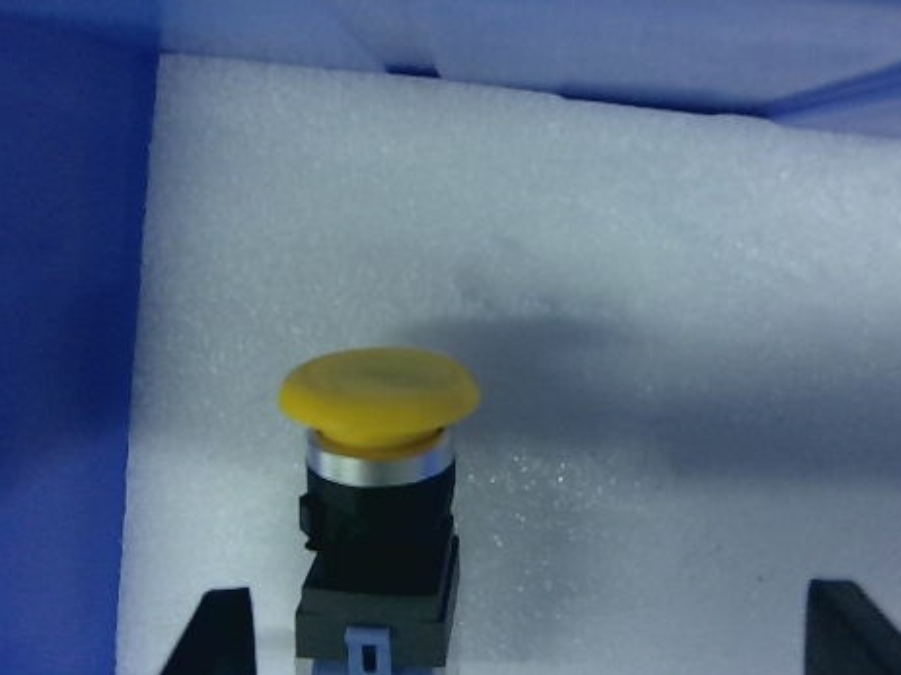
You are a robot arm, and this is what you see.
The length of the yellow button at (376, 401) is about 38 mm.
